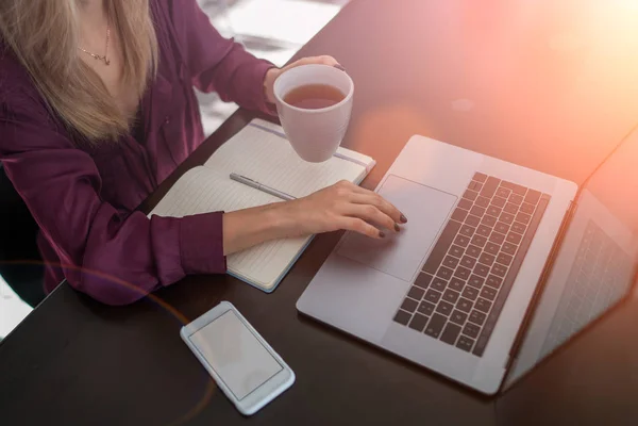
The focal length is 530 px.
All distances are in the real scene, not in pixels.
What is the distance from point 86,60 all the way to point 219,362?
60cm

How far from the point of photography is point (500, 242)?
0.70m

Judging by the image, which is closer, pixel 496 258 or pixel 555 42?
pixel 496 258

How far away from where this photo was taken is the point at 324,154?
79 centimetres

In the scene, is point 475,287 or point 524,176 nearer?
point 475,287

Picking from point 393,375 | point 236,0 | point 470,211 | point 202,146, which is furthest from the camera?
point 236,0

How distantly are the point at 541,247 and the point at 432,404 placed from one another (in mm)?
259

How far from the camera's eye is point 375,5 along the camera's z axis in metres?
1.15

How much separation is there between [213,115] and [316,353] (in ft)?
5.21

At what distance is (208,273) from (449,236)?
325 millimetres

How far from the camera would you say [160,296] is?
689 mm

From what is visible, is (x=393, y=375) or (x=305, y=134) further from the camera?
(x=305, y=134)

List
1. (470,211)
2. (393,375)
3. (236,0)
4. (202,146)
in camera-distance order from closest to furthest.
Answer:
(393,375) < (470,211) < (202,146) < (236,0)

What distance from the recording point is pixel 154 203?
2.61 feet

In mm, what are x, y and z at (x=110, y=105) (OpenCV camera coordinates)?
(-339, -174, 857)

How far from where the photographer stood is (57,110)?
2.55 feet

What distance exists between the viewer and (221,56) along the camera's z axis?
1.03 metres

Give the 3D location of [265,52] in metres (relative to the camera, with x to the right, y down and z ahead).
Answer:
(-0.23, -0.68, 2.25)

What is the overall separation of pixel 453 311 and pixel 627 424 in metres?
0.26

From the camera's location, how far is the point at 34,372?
24.9 inches

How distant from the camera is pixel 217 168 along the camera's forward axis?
2.74 ft

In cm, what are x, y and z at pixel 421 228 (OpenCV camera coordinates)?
(14, 2, 72)
